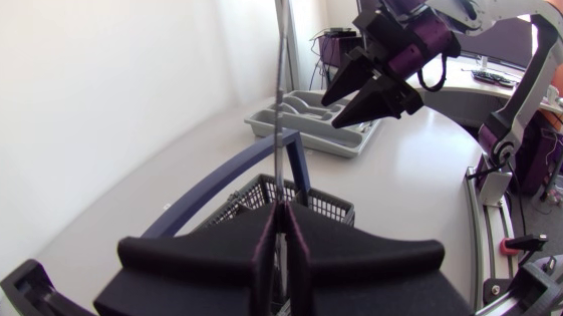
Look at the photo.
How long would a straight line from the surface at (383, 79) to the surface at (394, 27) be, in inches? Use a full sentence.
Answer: The Euclidean distance from the surface at (383, 79) to the surface at (394, 27) measures 2.6 in.
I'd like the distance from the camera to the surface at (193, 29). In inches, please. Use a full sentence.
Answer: Looking through the camera, the surface at (193, 29) is about 28.8 in away.
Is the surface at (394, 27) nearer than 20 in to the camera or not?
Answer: yes
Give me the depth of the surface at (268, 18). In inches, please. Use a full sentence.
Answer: Looking through the camera, the surface at (268, 18) is about 44.0 in away.
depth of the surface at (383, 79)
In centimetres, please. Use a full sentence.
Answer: In this image, the depth of the surface at (383, 79) is roughly 22.4 cm.
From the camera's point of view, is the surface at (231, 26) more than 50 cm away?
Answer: yes
